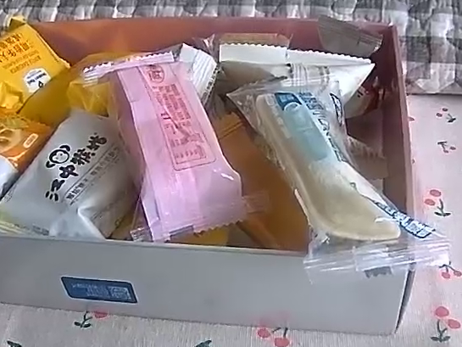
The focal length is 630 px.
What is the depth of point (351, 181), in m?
0.23
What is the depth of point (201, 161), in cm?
23.9
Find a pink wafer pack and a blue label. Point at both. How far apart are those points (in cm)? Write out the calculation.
Pink wafer pack: pixel (192, 190), depth: about 23.9 cm
Blue label: pixel (78, 286), depth: about 24.9 cm
Offset across the image: about 6.4 cm
Depth offset = 24.9 - 23.9 = 1.0 cm
Straight-line distance = sqrt(offset across the image^2 + depth offset^2) = sqrt(6.4^2 + 1.0^2) = 6.5 cm
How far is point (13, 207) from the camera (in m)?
0.25
